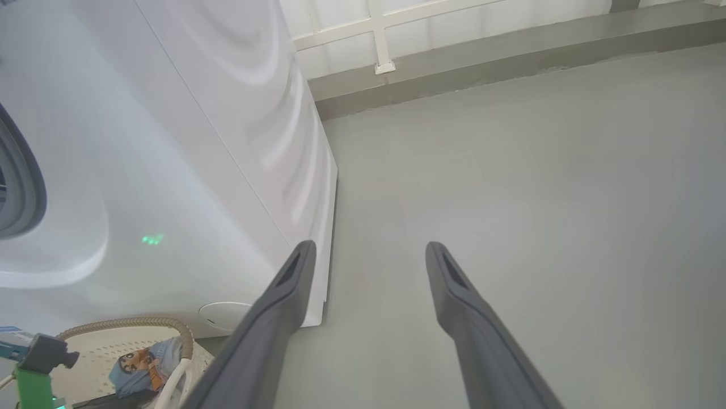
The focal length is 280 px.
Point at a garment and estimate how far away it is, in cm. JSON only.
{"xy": [144, 367], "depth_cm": 31.9}
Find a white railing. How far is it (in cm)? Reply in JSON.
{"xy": [382, 20], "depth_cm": 89.4}
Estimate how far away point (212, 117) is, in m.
0.247
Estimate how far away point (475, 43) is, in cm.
99.0
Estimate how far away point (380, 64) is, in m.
0.980
